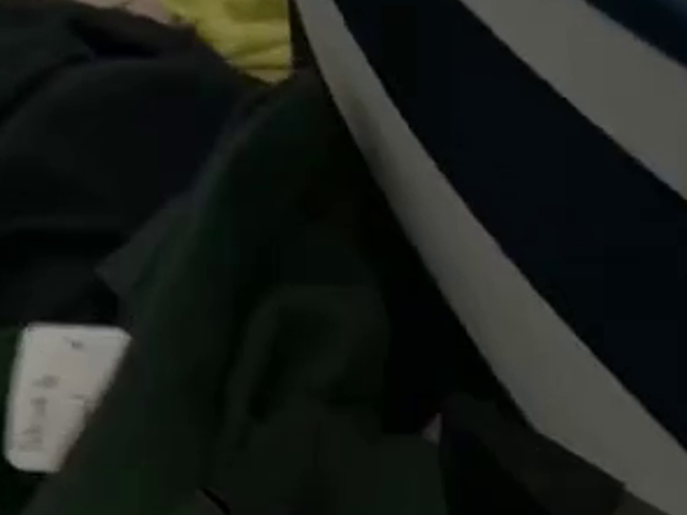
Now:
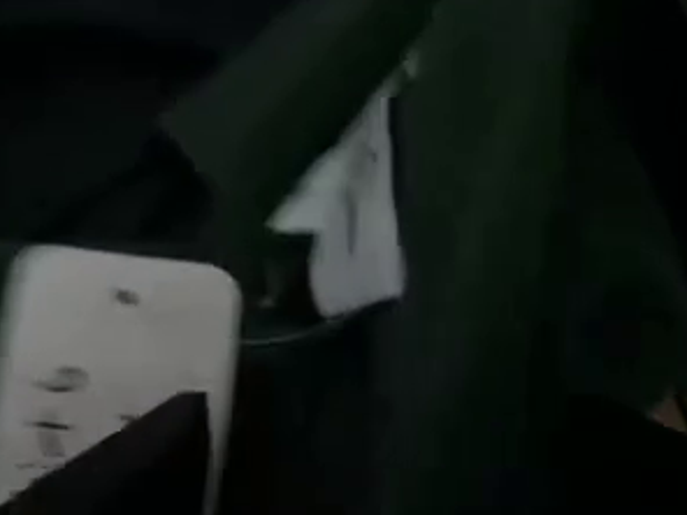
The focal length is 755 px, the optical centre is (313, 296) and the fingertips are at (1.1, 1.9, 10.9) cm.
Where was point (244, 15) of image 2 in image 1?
[141, 219]
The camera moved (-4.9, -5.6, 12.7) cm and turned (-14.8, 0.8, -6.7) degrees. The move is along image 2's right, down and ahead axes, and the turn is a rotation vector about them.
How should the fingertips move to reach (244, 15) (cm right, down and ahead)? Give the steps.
Match in image 1: (141, 219)
Lens distortion: small
Without the rotation = (141, 219) rotated by (14.8, -0.8, 6.7) degrees = (141, -11)
Parallax in x = 141 − 244 = -103 px
Pixels from centre = 141 − 313 = -172 px
Depth = (focal length × move right − pixels from centre × move ahead) / parallax = (755 × (-4.9) − (-172) × 12.7) / (-103) = (-3699.5 − (-2184.4)) / (-103) = -1515.1 / (-103) = 14.7 cm
Right of the camera = (x − centre x) × depth / focal length = (244 − 313) × 14.7 / 755 = -1.3 cm
Down from the camera = (y − centre y) × depth / focal length = (15 − 296) × 14.7 / 755 = -5.5 cm
Offset = (right, down, depth) − fingertips = (-1.3, -5.5, 14.7) − (1.1, 1.9, 10.9) = (-2.4, -7.4, 3.8) cm
Between the fingers? no
